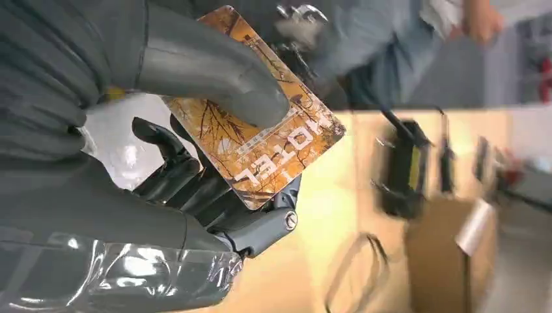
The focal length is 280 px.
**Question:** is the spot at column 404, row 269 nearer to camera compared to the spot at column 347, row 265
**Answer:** no

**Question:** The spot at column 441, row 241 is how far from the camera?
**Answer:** 53.1 cm

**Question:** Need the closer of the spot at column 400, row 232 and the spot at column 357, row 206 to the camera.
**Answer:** the spot at column 357, row 206

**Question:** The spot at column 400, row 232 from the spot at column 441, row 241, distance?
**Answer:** 7.2 cm

